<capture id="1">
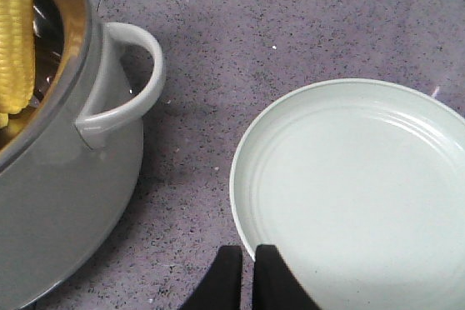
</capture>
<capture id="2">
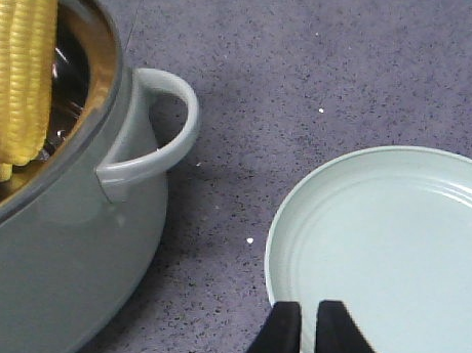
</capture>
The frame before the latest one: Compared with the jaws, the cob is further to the left in the image.
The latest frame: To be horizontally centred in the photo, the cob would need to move right.
